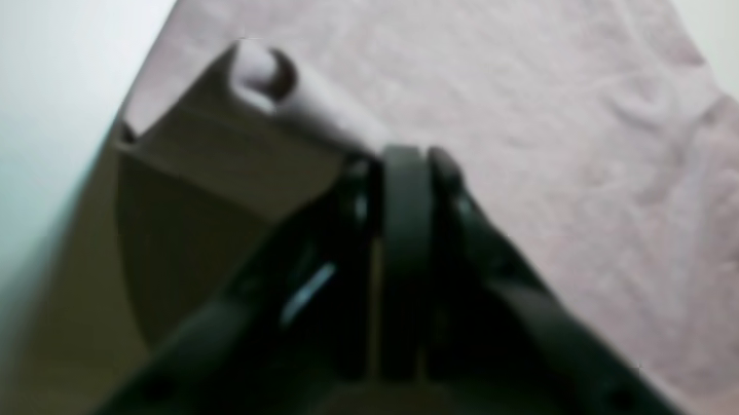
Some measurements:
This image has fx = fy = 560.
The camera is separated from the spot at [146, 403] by 6.2 cm.
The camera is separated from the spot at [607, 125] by 33.4 cm.
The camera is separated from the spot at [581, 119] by 32.3 cm.
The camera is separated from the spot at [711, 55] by 42.4 cm.
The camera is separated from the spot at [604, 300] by 31.4 cm.
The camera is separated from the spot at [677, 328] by 34.9 cm.
